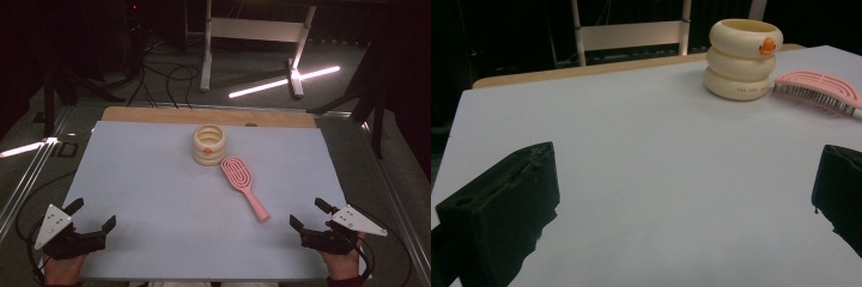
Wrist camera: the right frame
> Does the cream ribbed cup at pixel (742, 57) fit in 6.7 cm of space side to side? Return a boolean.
False
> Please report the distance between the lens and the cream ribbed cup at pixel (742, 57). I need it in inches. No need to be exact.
From where the picture was taken, the cream ribbed cup at pixel (742, 57) is about 14 in away.
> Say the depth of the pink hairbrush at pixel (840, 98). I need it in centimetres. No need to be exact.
From where the picture was taken, the pink hairbrush at pixel (840, 98) is about 36 cm away.
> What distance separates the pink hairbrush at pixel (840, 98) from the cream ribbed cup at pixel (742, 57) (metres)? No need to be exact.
The pink hairbrush at pixel (840, 98) and the cream ribbed cup at pixel (742, 57) are 0.15 m apart.
